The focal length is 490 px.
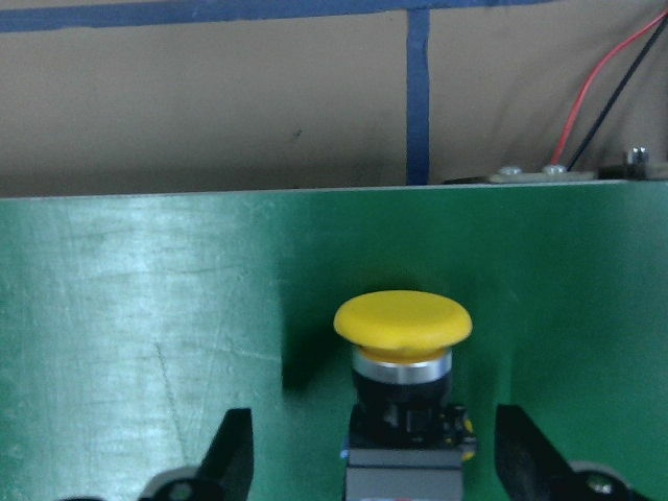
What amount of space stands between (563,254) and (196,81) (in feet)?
0.570

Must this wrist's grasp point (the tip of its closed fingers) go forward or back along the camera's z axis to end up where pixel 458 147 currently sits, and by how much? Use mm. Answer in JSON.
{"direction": "forward", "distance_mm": 64}

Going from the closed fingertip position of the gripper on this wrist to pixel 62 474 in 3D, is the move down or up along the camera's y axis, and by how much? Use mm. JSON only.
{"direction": "down", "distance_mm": 24}

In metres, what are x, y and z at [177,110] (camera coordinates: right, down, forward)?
(-0.074, -0.066, 0.228)

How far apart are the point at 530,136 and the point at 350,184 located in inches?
3.35

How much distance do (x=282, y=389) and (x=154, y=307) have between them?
0.173 ft

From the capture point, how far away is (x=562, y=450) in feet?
0.550

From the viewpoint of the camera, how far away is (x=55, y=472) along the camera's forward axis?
177 mm

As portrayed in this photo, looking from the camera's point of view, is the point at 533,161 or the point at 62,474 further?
the point at 533,161

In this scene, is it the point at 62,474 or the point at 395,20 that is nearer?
the point at 62,474

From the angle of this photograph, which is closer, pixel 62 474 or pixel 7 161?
pixel 62 474

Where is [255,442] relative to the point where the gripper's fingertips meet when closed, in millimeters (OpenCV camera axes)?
(-40, 10, 12)

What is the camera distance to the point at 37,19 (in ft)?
0.741

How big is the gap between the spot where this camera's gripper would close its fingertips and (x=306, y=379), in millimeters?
27

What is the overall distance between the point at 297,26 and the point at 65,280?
146mm

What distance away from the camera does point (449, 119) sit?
223mm

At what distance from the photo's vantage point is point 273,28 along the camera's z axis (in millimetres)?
221

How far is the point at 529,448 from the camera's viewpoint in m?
0.122

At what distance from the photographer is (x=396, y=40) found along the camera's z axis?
0.220 meters

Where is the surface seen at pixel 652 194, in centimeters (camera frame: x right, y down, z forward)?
(10.2, -1.8, 15.6)

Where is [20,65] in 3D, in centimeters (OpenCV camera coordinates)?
(-15.0, -8.8, 22.9)

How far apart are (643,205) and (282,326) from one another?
12.5cm

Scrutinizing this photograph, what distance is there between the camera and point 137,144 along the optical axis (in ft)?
0.755

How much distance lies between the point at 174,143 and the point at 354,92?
88 mm

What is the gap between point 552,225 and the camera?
159mm
